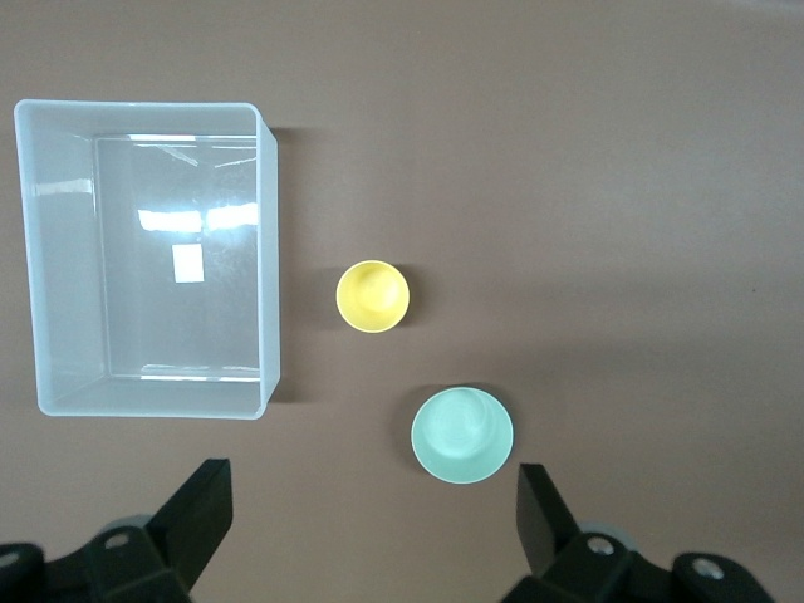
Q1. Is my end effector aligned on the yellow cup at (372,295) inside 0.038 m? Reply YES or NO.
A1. NO.

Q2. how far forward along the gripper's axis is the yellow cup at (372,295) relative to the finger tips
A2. Around 435 mm to go.

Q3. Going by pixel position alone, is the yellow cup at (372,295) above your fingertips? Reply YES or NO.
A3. YES.

